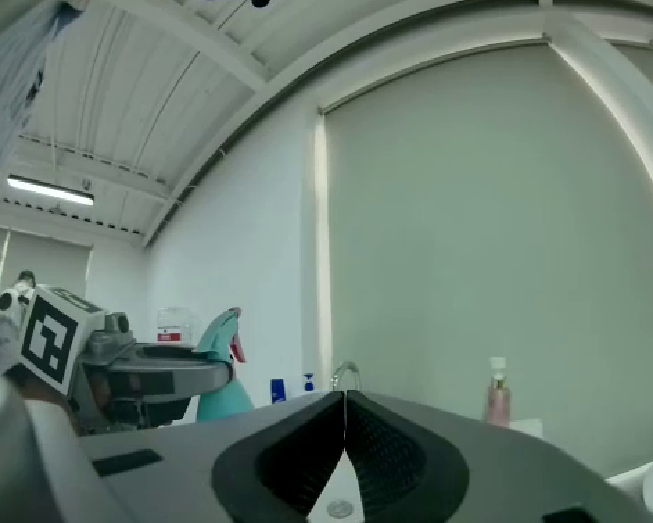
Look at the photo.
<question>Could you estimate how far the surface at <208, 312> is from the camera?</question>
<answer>The depth is 133.6cm.</answer>
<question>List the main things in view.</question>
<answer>Gripper jaws, robotic device with a square marker, bottles, faucet, window shade, ceiling light</answer>
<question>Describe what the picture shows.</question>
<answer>A wide-angle view from a gripper shows its dark jaws in front, another robotic device with a black-and-white marker and several bottles behind it, and a white room with a large covered window.</answer>
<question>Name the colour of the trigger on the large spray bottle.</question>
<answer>The trigger is red.</answer>
